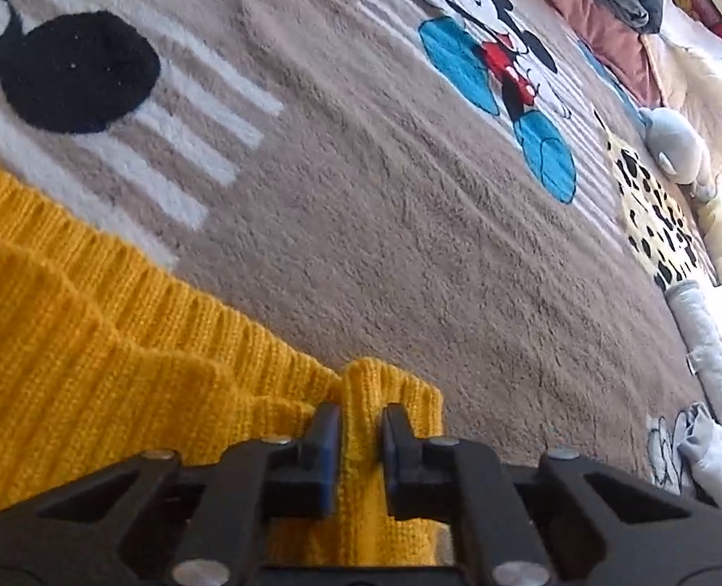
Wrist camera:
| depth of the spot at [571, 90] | 58 cm. |
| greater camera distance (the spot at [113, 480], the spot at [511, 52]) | The spot at [511, 52]. |
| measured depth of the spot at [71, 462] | 10 cm. |
